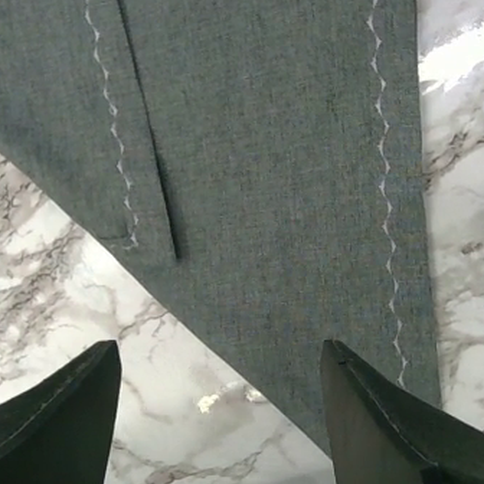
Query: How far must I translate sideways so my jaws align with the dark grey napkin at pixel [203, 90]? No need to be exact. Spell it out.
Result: Left: fifteen millimetres.
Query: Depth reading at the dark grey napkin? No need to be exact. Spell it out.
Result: Three hundred thirty-seven millimetres.
